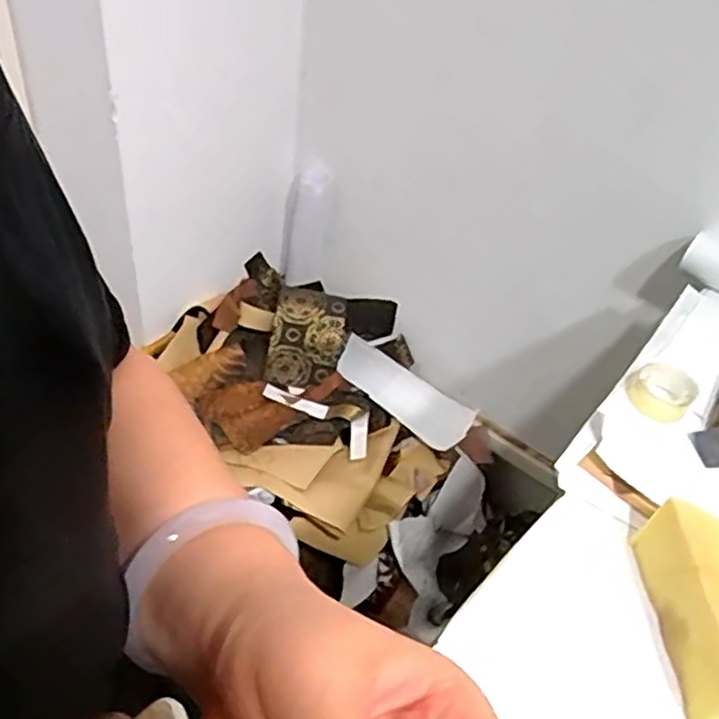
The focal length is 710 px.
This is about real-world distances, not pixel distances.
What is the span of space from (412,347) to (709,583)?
62.5 centimetres

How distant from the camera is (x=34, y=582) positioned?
0.20 metres

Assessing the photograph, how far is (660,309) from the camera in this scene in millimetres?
687

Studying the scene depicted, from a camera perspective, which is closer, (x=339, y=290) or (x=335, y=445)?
(x=335, y=445)

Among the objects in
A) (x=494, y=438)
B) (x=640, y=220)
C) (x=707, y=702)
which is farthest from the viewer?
(x=494, y=438)

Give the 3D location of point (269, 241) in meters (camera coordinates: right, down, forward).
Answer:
(-0.125, -0.161, 0.989)

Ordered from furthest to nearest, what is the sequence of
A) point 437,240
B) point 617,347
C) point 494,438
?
point 494,438
point 437,240
point 617,347

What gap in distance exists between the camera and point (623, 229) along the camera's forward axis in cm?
65.9

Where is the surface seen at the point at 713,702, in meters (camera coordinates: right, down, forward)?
(0.165, 0.160, 0.331)

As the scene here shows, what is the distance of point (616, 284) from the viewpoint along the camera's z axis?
0.71 m

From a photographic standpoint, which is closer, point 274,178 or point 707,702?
point 707,702

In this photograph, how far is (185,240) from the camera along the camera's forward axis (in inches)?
38.64

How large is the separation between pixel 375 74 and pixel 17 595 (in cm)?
66.6

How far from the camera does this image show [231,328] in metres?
0.94

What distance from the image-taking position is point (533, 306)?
789mm

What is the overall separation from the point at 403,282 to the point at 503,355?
15.5 cm

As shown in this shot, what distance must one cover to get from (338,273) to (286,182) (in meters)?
0.14

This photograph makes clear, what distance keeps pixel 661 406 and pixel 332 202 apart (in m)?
0.54

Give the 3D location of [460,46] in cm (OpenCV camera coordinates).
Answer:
(8.4, -26.3, 62.3)

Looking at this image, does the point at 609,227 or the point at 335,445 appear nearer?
the point at 609,227

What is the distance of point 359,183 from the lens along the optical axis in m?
0.86

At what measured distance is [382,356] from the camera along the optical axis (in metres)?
0.97

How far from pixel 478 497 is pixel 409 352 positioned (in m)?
0.21
